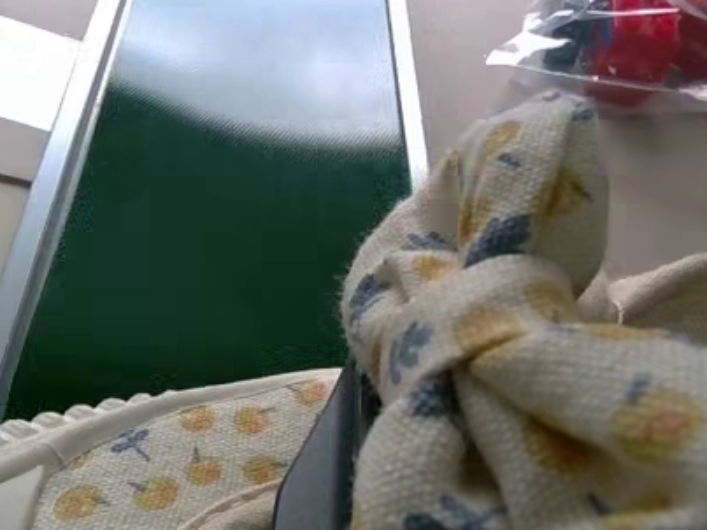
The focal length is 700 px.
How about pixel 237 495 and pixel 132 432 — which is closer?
pixel 237 495

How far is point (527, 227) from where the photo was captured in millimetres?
70

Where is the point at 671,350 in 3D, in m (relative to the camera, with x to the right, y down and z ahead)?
(0.030, 0.008, 0.063)

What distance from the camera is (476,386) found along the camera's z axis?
6.1 centimetres

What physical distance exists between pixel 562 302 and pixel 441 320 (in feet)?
0.04

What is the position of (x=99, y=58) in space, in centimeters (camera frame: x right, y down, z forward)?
(-9.0, -7.3, 25.3)

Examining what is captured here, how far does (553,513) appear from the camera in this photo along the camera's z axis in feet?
0.20

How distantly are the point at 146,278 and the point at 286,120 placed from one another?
8.7 cm

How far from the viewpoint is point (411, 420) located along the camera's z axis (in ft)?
0.20

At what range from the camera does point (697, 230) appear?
285 millimetres

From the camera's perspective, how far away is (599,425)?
60 mm

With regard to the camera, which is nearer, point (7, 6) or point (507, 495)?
point (507, 495)

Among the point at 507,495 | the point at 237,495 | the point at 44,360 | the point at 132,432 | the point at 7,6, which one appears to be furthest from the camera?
the point at 7,6

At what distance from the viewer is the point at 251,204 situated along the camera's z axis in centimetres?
21.5

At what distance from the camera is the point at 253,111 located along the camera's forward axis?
24.7cm

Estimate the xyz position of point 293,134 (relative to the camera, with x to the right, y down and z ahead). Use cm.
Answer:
(-2.0, -4.5, 24.3)

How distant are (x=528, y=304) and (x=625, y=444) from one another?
0.01 metres

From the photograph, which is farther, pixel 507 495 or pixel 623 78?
pixel 623 78

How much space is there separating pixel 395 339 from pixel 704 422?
3.0cm

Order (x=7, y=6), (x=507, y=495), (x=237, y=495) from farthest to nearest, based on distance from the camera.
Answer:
(x=7, y=6) → (x=237, y=495) → (x=507, y=495)

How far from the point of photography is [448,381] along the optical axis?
2.43 inches

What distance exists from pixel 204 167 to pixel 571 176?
0.17 meters

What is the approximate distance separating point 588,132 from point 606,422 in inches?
1.34
